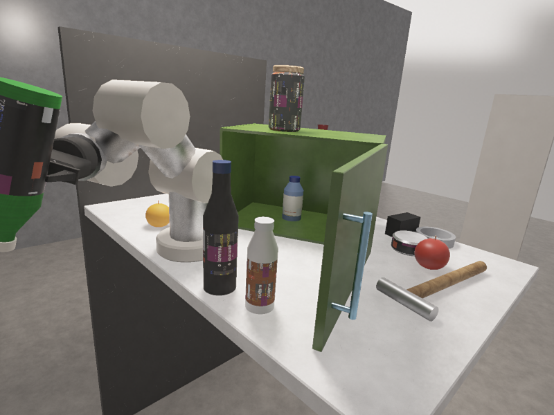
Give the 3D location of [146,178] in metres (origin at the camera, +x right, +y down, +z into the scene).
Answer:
(-0.422, -0.095, 1.119)

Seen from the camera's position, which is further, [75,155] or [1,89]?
[75,155]

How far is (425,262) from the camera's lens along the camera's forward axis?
2.403 ft

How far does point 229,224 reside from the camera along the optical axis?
0.570m

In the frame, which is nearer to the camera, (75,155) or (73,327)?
(75,155)

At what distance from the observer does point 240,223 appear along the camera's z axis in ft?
3.073

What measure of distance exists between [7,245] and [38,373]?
1.401 metres

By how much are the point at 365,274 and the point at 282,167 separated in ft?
1.539

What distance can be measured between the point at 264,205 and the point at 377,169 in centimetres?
50.1

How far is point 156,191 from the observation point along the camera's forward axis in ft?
3.788

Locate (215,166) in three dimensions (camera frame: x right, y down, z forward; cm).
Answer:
(-9.9, -6.6, 55.3)

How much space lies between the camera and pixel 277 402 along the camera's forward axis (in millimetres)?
1426

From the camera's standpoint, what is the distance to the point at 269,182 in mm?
1091

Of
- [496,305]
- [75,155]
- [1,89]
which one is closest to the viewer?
[1,89]

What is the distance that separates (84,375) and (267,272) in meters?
1.406

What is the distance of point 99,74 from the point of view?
0.948 meters

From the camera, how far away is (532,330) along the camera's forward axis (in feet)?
6.590

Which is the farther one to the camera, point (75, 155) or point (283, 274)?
point (283, 274)

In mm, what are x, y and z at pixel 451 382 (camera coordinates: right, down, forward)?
(225, 226, 445)

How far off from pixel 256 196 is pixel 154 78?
1.566 ft

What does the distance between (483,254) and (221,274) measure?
25.98 inches

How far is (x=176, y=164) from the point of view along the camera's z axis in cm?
64.7

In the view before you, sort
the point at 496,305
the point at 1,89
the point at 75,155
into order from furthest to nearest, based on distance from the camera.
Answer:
1. the point at 496,305
2. the point at 75,155
3. the point at 1,89
